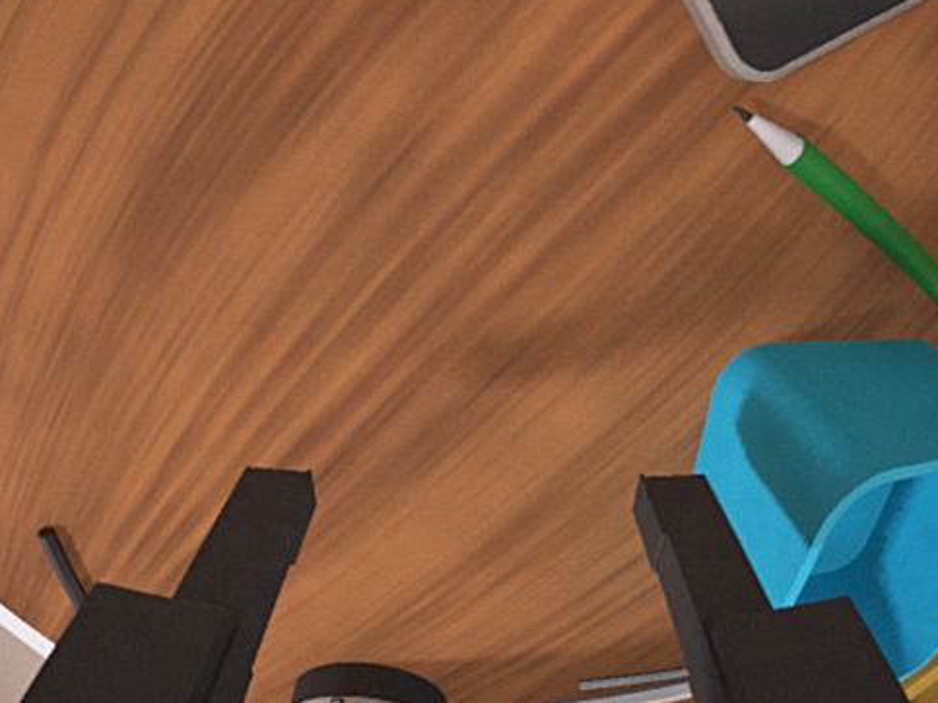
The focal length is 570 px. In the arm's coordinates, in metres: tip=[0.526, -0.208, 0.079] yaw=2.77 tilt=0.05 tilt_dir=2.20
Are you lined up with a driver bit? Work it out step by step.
Driver bit: at (632, 678)
Spot straight below the gripper: (471, 411)
Gap right in the image ≈ 0.061 m
Gap up in the image ≈ -0.118 m
Image right, in the arm's axes = (cos(yaw), sin(yaw)) = (cos(2.77), sin(2.77)) = (-0.932, 0.363)
Image up, in the arm's axes = (-sin(yaw), cos(yaw)) = (-0.363, -0.932)
Move = gap right × image right + gap up × image up = 0.061 × (-0.932, 0.363) + (-0.118) × (-0.363, -0.932) = (-0.014, 0.132) m
New position = tip + move = (0.526, -0.208) + (-0.014, 0.132) = (0.512, -0.076) m
Length of the move = √((-0.014)² + 0.132²) = 0.133 m
Lined up (within 0.02 m)? 0.133 ≥ 0.02, so no
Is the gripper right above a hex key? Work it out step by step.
Hex key: at (61, 566)
Spot straight below the gripper: (471, 411)
Gap right in the image ≈ -0.140 m
Gap up in the image ≈ -0.067 m
Image right, in the arm's axes = (cos(yaw), sin(yaw)) = (cos(2.77), sin(2.77)) = (-0.932, 0.363)
Image up, in the arm's axes = (-sin(yaw), cos(yaw)) = (-0.363, -0.932)
Move = gap right × image right + gap up × image up = -0.140 × (-0.932, 0.363) + (-0.067) × (-0.363, -0.932) = (0.155, 0.012) m
New position = tip + move = (0.526, -0.208) + (0.155, 0.012) = (0.681, -0.196) m
Length of the move = √(0.155² + 0.012²) = 0.155 m
Lined up (within 0.02 m)? 0.155 ≥ 0.02, so no
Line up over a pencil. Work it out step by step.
Pencil: at (610, 702)
Spot straight below the gripper: (471, 411)
Gap right in the image ≈ 0.055 m
Gap up in the image ≈ -0.129 m
Image right, in the arm's axes = (cos(yaw), sin(yaw)) = (cos(2.77), sin(2.77)) = (-0.932, 0.363)
Image up, in the arm's axes = (-sin(yaw), cos(yaw)) = (-0.363, -0.932)
Move = gap right × image right + gap up × image up = 0.055 × (-0.932, 0.363) + (-0.129) × (-0.363, -0.932) = (-0.004, 0.140) m
New position = tip + move = (0.526, -0.208) + (-0.004, 0.140) = (0.522, -0.068) m
Length of the move = √((-0.004)² + 0.140²) = 0.140 m
Lined up already (within 0.02 m)? 0.140 ≥ 0.02, so no
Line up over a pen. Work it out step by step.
Pen: at (867, 218)
Spot straight below the gripper: (471, 411)
Gap right in the image ≈ 0.089 m
Gap up in the image ≈ 0.052 m
Image right, in the arm's axes = (cos(yaw), sin(yaw)) = (cos(2.77), sin(2.77)) = (-0.932, 0.363)
Image up, in the arm's axes = (-sin(yaw), cos(yaw)) = (-0.363, -0.932)
Move = gap right × image right + gap up × image up = 0.089 × (-0.932, 0.363) + 0.052 × (-0.363, -0.932) = (-0.102, -0.016) m
New position = tip + move = (0.526, -0.208) + (-0.102, -0.016) = (0.424, -0.224) m
Length of the move = √((-0.102)² + (-0.016)²) = 0.103 m
Lined up already (within 0.02 m)? 0.103 ≥ 0.02, so no
